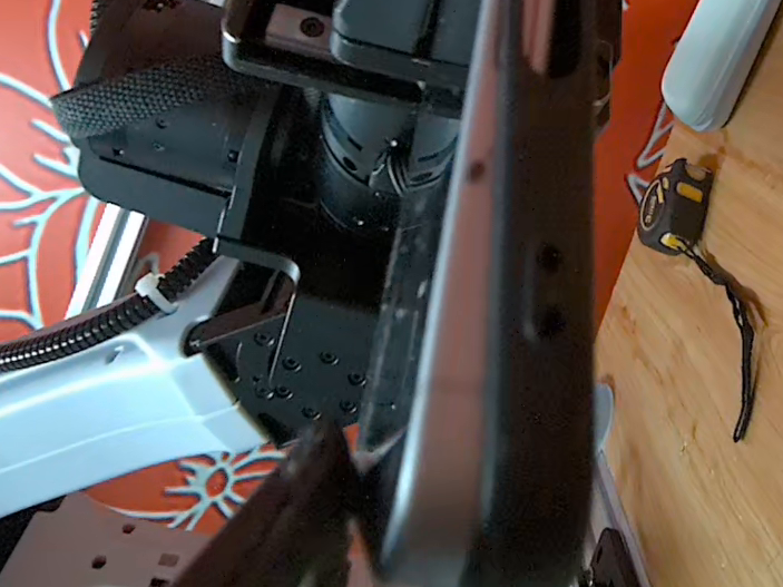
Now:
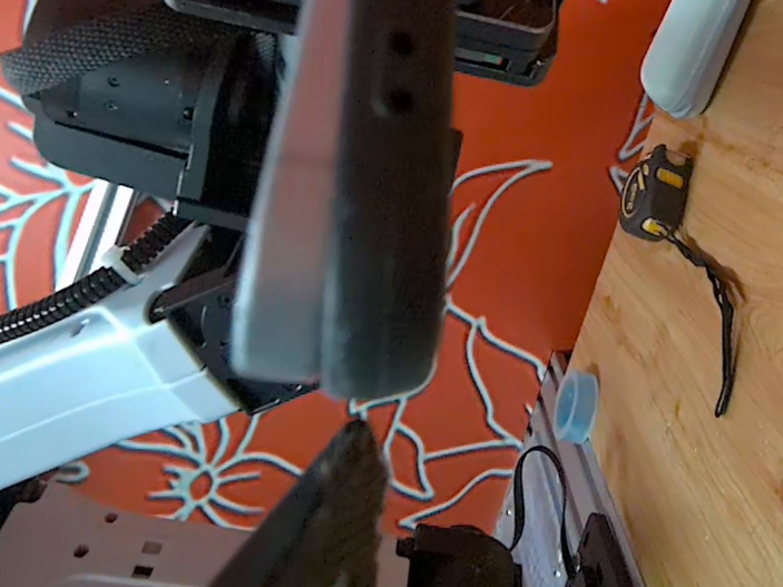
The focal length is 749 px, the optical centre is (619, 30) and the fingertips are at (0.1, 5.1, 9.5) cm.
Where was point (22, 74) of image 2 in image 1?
[75, 119]
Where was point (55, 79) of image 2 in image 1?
[108, 126]
